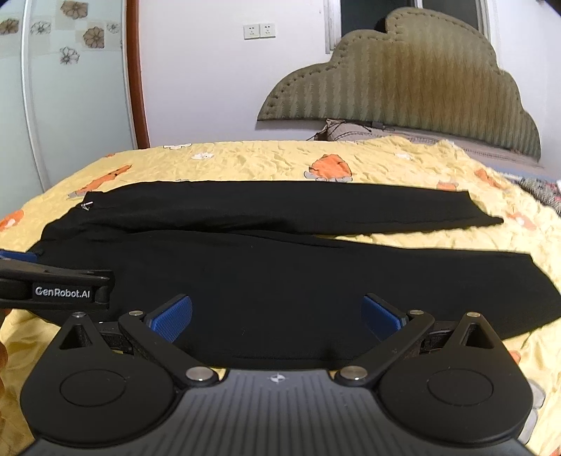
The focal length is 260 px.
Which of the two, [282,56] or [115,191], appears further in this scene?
[282,56]

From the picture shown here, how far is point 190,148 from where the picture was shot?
764mm

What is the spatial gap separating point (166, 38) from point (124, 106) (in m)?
0.498

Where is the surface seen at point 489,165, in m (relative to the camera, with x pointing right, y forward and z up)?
(0.969, 0.886, 0.321)

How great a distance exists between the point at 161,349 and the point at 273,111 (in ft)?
4.816

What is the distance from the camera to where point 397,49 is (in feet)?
3.403

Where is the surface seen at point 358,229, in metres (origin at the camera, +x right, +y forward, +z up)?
(0.112, 0.352, 0.008)

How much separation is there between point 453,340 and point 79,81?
1.404 metres

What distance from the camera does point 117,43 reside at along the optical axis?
0.951 metres

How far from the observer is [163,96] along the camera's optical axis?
4.480 feet

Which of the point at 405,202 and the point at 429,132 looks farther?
the point at 429,132

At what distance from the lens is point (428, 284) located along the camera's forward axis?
0.263 metres

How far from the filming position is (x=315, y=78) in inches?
47.77

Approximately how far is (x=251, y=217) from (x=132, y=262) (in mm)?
175

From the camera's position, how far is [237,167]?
1.977ft

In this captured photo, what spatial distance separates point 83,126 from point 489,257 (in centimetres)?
145.0

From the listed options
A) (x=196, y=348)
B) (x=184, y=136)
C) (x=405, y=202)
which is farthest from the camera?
(x=184, y=136)

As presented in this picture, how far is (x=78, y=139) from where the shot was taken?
2.867 feet

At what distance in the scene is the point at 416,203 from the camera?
40.2 cm

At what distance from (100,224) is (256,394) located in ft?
1.431

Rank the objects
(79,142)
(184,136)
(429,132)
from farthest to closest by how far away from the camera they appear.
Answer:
(184,136), (429,132), (79,142)

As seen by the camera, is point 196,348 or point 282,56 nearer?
point 196,348

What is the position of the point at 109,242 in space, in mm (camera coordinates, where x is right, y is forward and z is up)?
(-257, 345, -10)
